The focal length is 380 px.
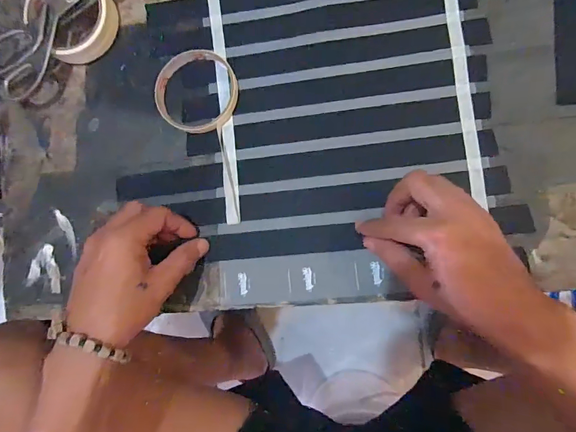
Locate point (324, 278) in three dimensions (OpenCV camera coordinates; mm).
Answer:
(34, 58, 351)

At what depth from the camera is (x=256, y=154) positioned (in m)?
0.380

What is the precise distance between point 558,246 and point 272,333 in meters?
0.527

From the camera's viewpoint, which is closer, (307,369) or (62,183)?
(62,183)

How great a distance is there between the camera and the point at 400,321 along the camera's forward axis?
28.12 inches

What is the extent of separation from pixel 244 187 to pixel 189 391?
9.70 inches

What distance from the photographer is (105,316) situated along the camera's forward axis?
11.02 inches

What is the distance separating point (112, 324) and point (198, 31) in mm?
295

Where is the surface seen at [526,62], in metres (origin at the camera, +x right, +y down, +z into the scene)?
(0.222, -0.143, 0.346)

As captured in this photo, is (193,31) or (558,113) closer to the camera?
(558,113)

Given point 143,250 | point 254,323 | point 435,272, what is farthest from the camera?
point 254,323

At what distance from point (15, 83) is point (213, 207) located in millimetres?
248

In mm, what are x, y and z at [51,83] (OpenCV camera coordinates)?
(-255, -143, 398)

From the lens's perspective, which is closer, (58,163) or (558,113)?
(558,113)

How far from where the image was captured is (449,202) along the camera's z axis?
0.271 meters

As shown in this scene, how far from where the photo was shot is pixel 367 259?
34.6 cm

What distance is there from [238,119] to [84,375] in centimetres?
25.6

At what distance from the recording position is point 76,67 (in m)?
0.397

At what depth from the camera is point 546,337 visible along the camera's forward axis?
0.255m

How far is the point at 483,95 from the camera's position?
0.347 meters

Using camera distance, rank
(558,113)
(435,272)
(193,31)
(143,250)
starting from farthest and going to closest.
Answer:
1. (193,31)
2. (558,113)
3. (143,250)
4. (435,272)

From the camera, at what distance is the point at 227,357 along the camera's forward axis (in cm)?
64.6

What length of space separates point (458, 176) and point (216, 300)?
256 mm
